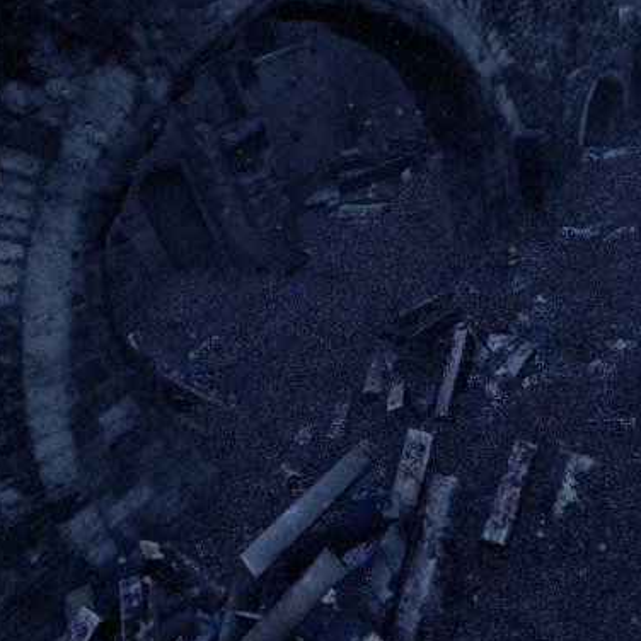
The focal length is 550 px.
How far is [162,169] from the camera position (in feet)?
27.3

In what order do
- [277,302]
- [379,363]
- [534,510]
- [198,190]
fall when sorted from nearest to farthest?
[534,510] → [379,363] → [277,302] → [198,190]

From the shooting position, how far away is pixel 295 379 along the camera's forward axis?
612cm

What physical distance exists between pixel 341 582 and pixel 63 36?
4.10m

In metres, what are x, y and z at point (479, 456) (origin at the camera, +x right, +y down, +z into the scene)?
(1.30, 1.09, 4.27)

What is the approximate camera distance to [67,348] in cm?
380

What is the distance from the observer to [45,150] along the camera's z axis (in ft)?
11.2

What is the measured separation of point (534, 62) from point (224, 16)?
167 inches

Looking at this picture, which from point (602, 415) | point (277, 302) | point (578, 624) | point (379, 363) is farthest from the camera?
point (277, 302)

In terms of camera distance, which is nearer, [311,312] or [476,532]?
[476,532]

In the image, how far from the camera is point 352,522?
393 centimetres

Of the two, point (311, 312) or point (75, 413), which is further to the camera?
point (311, 312)

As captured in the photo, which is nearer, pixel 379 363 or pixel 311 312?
pixel 379 363

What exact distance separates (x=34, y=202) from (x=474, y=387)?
395 centimetres

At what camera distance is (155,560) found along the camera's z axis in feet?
14.3

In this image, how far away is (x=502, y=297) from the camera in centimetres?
597

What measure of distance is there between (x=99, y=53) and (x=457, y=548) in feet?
12.9

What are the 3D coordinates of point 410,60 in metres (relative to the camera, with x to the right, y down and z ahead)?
(0.98, -2.78, 5.77)

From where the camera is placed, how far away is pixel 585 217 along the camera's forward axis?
694 centimetres

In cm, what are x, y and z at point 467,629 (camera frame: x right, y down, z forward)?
(99, 204, 351)

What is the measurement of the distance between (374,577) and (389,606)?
21cm

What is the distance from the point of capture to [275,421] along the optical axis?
5396 mm

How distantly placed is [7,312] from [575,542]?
394cm
